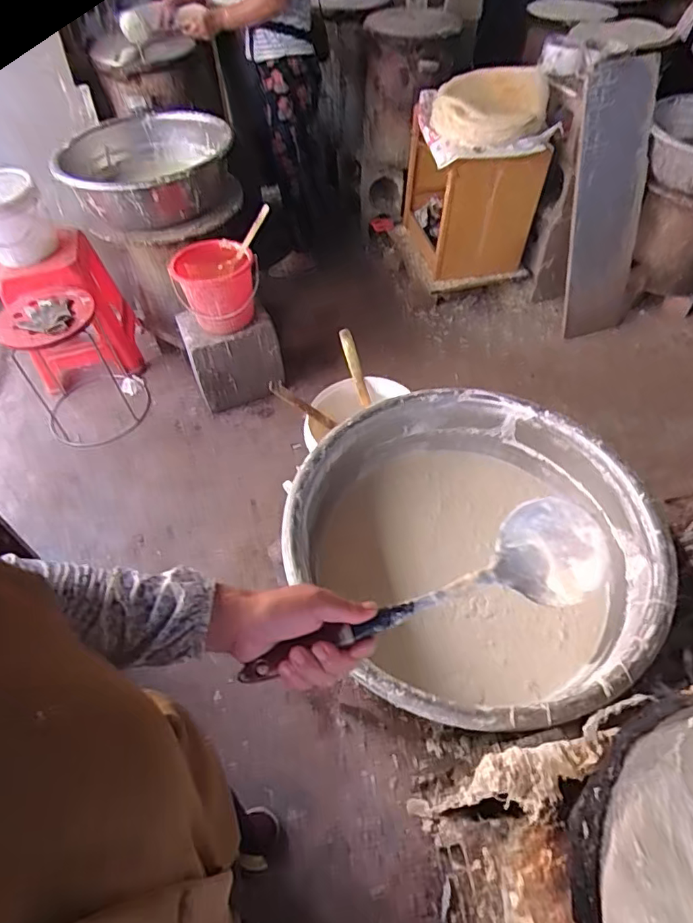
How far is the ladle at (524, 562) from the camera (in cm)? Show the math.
Opposite edges: (243, 667), (609, 576)
Real size ≈ 32.9 cm
Apparent size = sqrt((609 - 243)^2 + (667 - 576)^2) = 377 px
Focal length ≈ 540 px
Depth = focal length * real size / apparent size = 540 * 32.9 / 377 = 47.1 cm
